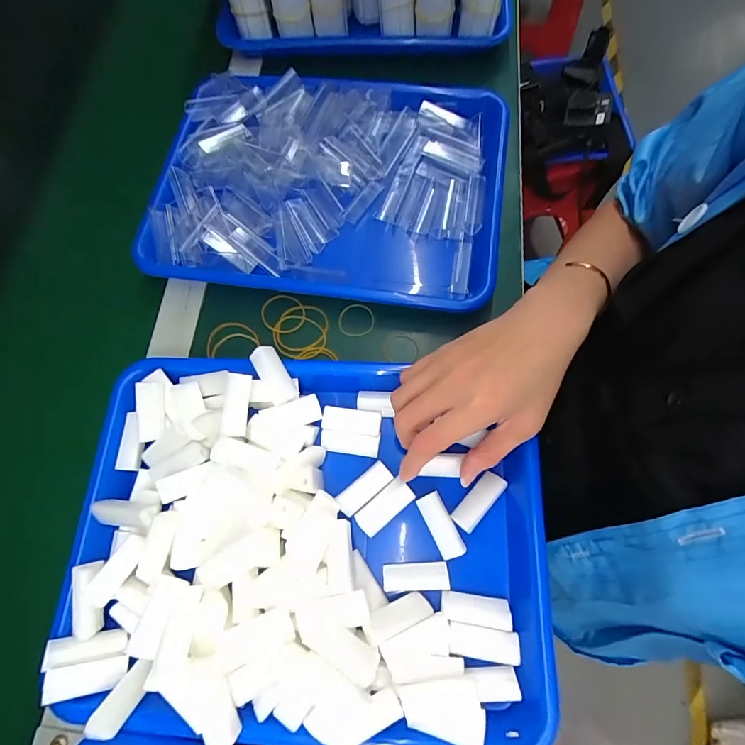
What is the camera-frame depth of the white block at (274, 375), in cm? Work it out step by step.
Edges: (258, 346), (288, 401)
True span across the view ≈ 4.9 cm
Apparent span = √((288 − 258)² + (401 − 346)²) = 63 px
Focal length ≈ 400 px
Distance from the camera = focal length × true span / apparent span = 400 × 4.9 / 63 = 31.1 cm
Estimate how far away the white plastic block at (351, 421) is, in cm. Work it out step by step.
Edges: (322, 417), (380, 425)
True span across the view ≈ 4.7 cm
Apparent span = √((380 − 322)² + (425 − 417)²) = 59 px
Distance from the camera = focal length × true span / apparent span = 400 × 4.7 / 59 = 31.9 cm
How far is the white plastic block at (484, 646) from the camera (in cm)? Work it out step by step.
Edges: (449, 638), (520, 650)
True span across the view ≈ 4.7 cm
Apparent span = √((520 − 449)² + (650 − 638)²) = 72 px
Distance from the camera = focal length × true span / apparent span = 400 × 4.7 / 72 = 26.1 cm
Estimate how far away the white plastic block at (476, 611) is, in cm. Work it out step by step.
Edges: (440, 605), (512, 617)
True span across the view ≈ 4.9 cm
Apparent span = √((512 − 440)² + (617 − 605)²) = 73 px
Distance from the camera = focal length × true span / apparent span = 400 × 4.9 / 73 = 26.8 cm
